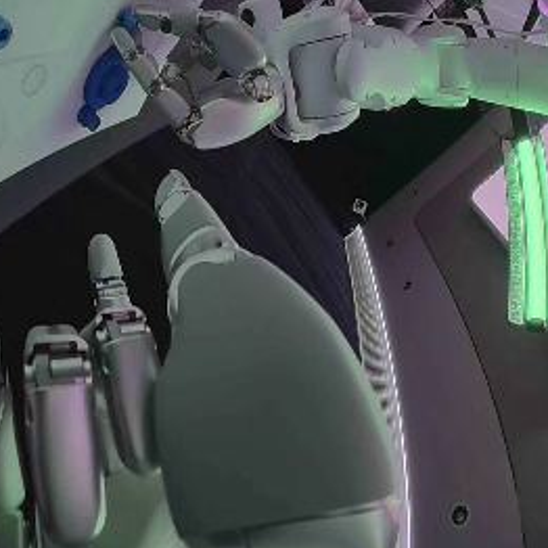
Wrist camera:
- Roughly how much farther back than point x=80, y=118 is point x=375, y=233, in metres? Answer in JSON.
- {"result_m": 2.84}
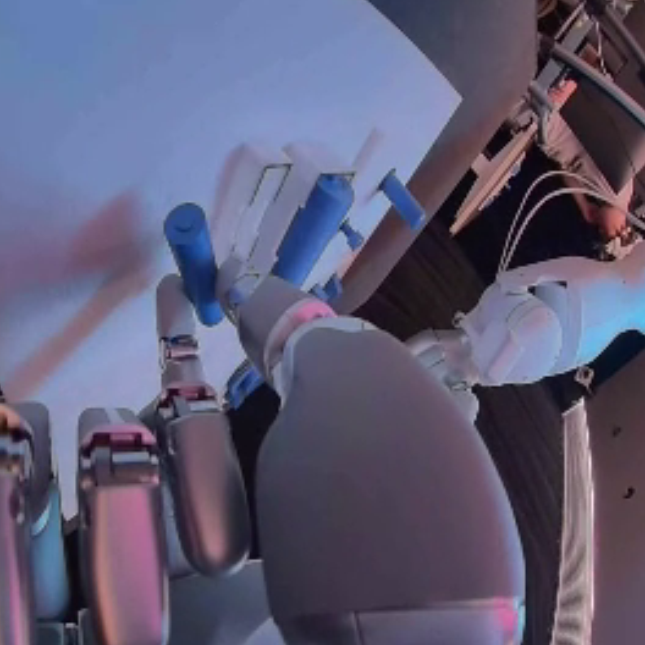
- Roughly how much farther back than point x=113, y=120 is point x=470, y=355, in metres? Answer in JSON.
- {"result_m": 0.30}
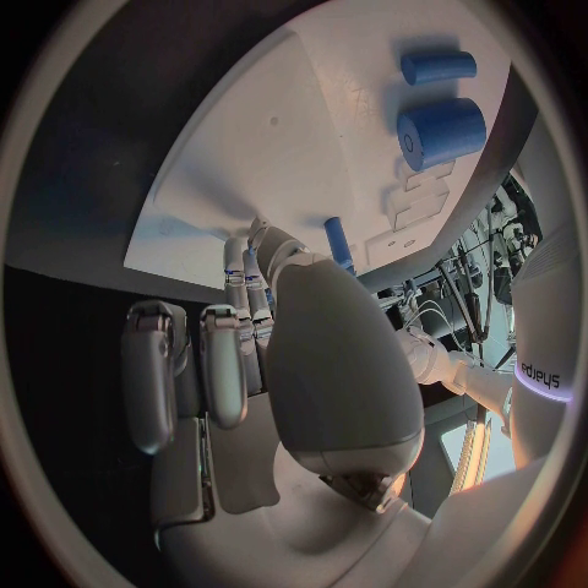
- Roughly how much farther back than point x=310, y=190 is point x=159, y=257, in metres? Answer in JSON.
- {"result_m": 0.03}
